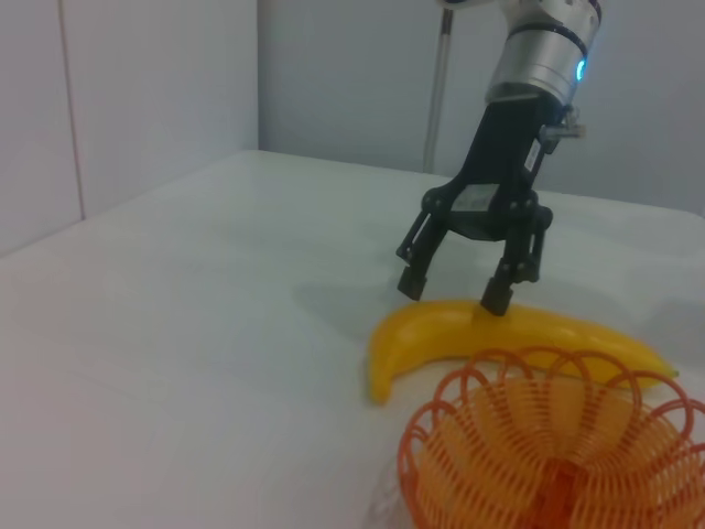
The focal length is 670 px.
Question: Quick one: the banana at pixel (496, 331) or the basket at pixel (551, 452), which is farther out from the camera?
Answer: The banana.

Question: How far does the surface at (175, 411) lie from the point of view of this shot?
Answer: Around 36.3 cm.

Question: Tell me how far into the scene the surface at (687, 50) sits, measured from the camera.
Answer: Around 74.2 cm.

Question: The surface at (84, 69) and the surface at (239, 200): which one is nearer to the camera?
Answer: The surface at (84, 69).

